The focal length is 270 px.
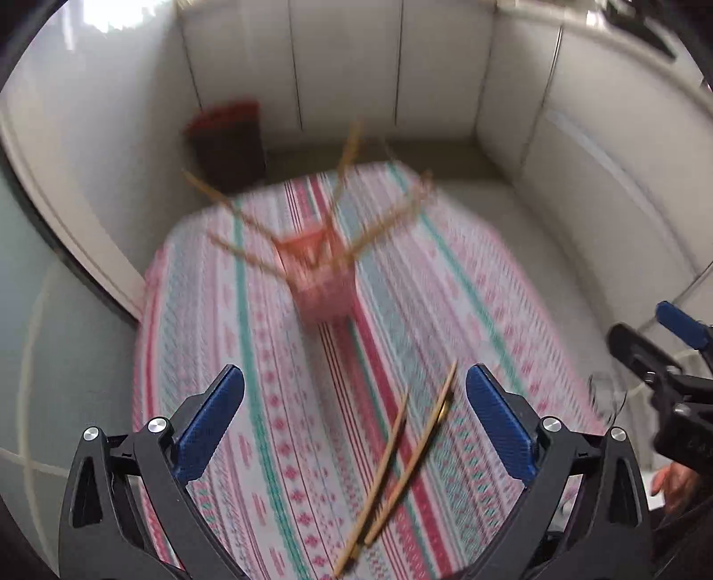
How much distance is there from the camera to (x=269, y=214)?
17.29 inches

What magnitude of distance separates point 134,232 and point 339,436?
0.62m

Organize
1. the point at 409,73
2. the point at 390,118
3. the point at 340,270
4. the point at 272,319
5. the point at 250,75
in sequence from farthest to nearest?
the point at 390,118
the point at 409,73
the point at 250,75
the point at 272,319
the point at 340,270

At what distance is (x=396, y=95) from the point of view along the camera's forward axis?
0.91 metres

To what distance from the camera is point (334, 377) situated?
0.993 ft

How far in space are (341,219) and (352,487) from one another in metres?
0.38

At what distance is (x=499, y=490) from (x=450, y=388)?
0.476 feet

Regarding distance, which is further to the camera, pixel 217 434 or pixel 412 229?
pixel 412 229

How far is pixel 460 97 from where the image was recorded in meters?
0.92

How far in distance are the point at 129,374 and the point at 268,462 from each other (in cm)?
26.8

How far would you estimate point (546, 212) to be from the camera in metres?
0.77

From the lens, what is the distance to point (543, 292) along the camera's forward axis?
0.66m

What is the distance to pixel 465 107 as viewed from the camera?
0.96m

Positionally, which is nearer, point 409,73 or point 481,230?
point 481,230

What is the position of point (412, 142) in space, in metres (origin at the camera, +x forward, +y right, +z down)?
(1.082, 0.253, -0.662)

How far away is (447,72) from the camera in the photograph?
2.662ft

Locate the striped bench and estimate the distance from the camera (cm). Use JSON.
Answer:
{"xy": [490, 312], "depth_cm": 34.5}

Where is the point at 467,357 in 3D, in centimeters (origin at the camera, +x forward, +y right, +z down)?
(31.2, 13.7, 8.1)

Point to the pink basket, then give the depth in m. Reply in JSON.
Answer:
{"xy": [323, 279], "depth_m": 0.260}
